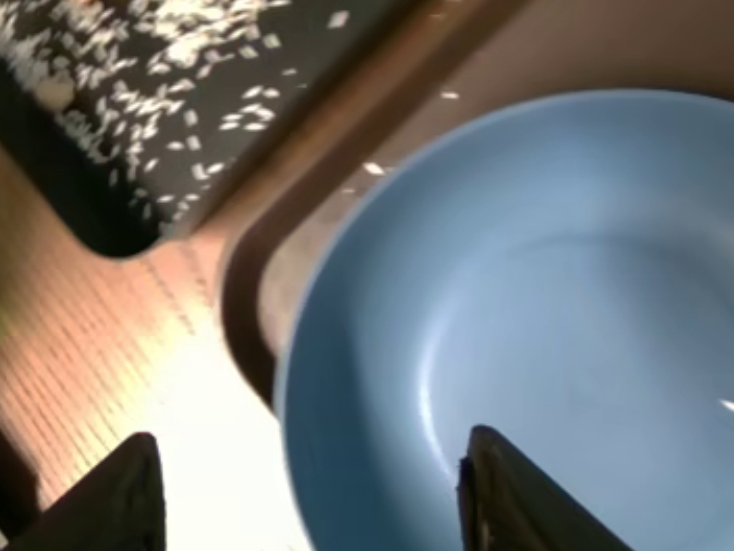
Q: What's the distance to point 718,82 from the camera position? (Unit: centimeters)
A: Approximately 24.3 cm.
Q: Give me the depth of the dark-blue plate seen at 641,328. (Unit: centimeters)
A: Approximately 25.0 cm.
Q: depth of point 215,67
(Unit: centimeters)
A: About 27.4 cm from the camera.
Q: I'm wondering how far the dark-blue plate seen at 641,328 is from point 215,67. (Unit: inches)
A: That's roughly 7.6 in.
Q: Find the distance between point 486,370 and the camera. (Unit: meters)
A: I'd say 0.260 m.
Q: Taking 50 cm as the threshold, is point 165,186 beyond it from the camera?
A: Nope
